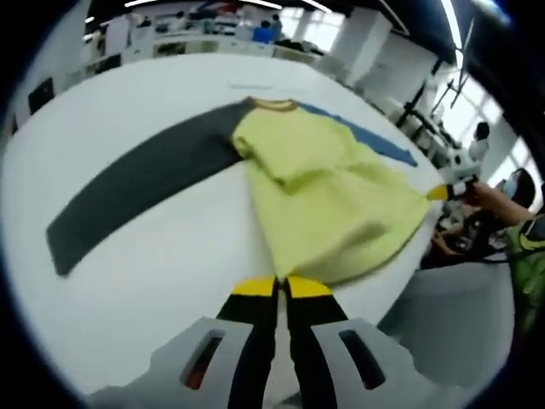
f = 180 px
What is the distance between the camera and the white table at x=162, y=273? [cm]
Roughly 12.8 centimetres.
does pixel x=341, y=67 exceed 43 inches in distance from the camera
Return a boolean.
True
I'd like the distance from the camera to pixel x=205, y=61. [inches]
Roughly 21.5 inches.
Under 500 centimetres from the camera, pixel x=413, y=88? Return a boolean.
True
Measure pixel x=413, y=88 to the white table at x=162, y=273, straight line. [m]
Roughly 4.903 metres.
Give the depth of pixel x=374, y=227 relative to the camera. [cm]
Roughly 18.5 centimetres.
